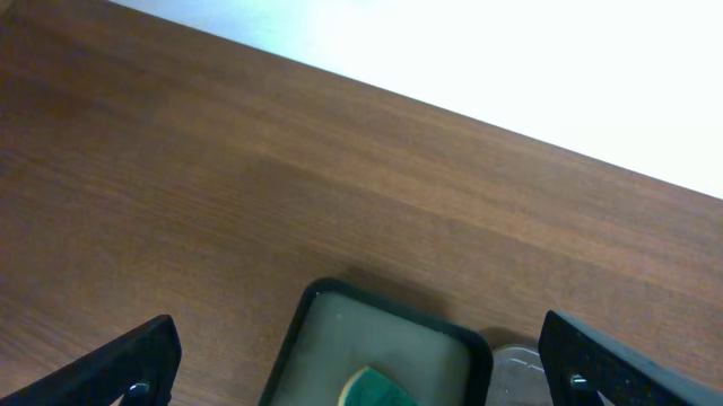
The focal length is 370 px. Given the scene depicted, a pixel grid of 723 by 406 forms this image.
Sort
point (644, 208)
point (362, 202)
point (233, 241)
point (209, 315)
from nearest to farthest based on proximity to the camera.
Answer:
1. point (209, 315)
2. point (233, 241)
3. point (362, 202)
4. point (644, 208)

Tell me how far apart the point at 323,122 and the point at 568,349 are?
42.1 cm

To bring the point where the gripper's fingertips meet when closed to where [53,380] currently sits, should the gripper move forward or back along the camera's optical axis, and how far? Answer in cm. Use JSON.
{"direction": "back", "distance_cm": 3.4}

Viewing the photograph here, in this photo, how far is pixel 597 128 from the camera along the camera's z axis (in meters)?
0.448

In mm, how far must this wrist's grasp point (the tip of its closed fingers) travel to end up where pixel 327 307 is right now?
293

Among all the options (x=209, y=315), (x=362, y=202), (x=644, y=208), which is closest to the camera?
(x=209, y=315)

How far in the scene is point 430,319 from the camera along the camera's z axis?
0.364 metres

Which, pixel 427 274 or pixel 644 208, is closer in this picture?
pixel 427 274

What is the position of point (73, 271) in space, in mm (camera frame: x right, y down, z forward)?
(-295, 69, 371)

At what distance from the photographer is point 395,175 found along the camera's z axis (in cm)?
45.1

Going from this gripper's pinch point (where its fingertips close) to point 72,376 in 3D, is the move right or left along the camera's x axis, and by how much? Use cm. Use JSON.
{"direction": "left", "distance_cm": 4.9}

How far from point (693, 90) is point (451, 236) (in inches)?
11.13

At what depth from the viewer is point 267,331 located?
369 millimetres

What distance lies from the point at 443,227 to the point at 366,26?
24.9cm

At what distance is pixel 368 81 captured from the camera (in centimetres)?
50.0

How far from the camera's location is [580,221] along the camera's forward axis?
45.3 cm

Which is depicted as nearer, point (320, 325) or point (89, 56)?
point (320, 325)

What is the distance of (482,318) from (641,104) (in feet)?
0.958

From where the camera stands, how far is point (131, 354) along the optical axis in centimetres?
7.4

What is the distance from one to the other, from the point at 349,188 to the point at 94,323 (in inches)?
11.54

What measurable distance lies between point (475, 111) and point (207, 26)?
15.06 inches

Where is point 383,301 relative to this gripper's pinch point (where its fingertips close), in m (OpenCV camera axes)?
(0.022, 0.065, 0.274)

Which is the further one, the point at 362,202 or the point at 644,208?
the point at 644,208

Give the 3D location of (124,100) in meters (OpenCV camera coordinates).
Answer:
(-0.296, -0.129, 0.453)

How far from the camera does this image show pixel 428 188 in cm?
44.9

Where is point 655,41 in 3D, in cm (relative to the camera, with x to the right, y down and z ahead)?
(27.1, -15.1, 33.6)

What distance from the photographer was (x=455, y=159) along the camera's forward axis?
469 mm
